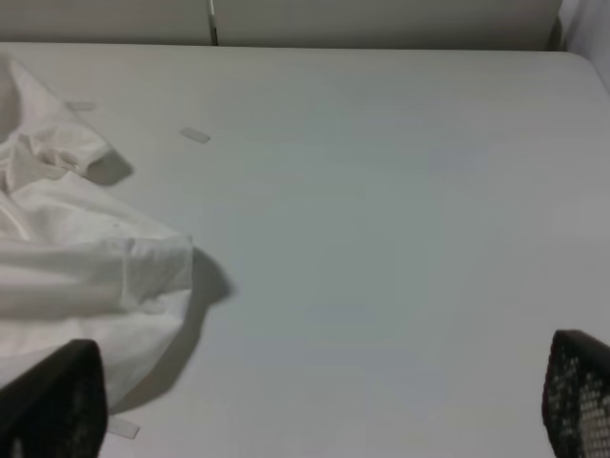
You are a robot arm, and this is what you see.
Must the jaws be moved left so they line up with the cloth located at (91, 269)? Yes.
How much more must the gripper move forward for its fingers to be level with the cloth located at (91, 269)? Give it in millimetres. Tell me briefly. Looks like 283 mm.
